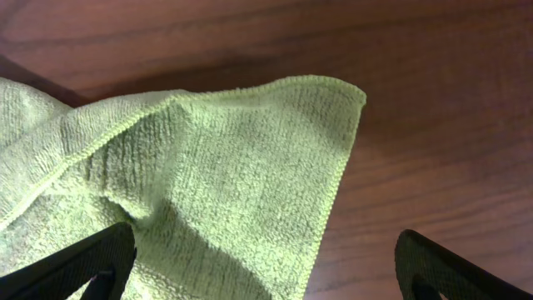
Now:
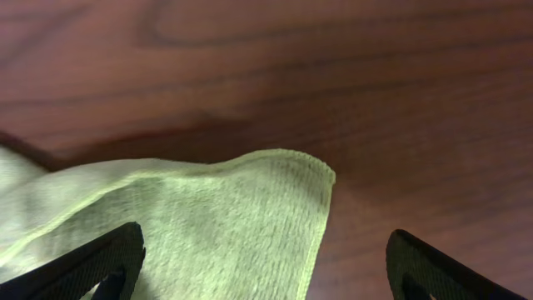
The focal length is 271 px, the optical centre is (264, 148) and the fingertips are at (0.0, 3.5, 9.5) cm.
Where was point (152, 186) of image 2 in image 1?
[182, 120]
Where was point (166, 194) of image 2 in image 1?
[194, 129]
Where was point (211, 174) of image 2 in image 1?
[240, 105]
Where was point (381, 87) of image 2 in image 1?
[407, 22]
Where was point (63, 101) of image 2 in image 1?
[86, 39]
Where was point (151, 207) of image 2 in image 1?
[180, 140]
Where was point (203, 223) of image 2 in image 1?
[229, 156]
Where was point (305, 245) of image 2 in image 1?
[328, 175]
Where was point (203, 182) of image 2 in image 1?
[231, 116]
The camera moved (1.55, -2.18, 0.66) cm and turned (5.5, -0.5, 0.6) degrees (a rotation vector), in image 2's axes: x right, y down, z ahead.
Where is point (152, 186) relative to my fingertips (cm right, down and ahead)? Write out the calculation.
Match in image 1: (182, 120)
Lens distortion: small
With the camera's turn undone = (182, 120) rotated by (-5.5, 0.5, -0.6) degrees = (185, 147)
Parallax in y = 147 - 186 = -39 px
Pixels from centre = 147 - 148 = -1 px
Depth = (focal length × move down - pixels from centre × move ahead) / parallax = (271 × (-2.18) - (-1) × 0.66) / (-39) = (-590.78 - (-0.66)) / (-39) = -590.12 / (-39) = 15.1 cm
Right of the camera = (x - centre x) × depth / focal length = (152 - 264) × 15.1 / 271 = -6.2 cm
Down from the camera = (y - centre y) × depth / focal length = (186 - 148) × 15.1 / 271 = 2.1 cm
From the fingertips = (right, down, depth) - fingertips = (-6.2, 2.1, 15.1) - (0.0, 3.5, 9.5) = (-6.2, -1.4, 5.6) cm
Would closing now pinch that exact spot? no
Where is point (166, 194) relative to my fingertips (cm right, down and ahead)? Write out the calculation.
Match in image 1: (194, 129)
Lens distortion: small
With the camera's turn undone = (194, 129) rotated by (-5.5, 0.5, -0.6) degrees = (197, 156)
Parallax in y = 156 - 194 = -38 px
Pixels from centre = 156 - 148 = 8 px
Depth = (focal length × move down - pixels from centre × move ahead) / parallax = (271 × (-2.18) - 8 × 0.66) / (-38) = (-590.78 - 5.28) / (-38) = -596.06 / (-38) = 15.7 cm
Right of the camera = (x - centre x) × depth / focal length = (166 - 264) × 15.7 / 271 = -5.7 cm
Down from the camera = (y - centre y) × depth / focal length = (194 - 148) × 15.7 / 271 = 2.7 cm
From the fingertips = (right, down, depth) - fingertips = (-5.7, 2.7, 15.7) - (0.0, 3.5, 9.5) = (-5.7, -0.8, 6.2) cm
Would closing now pinch that exact spot? no
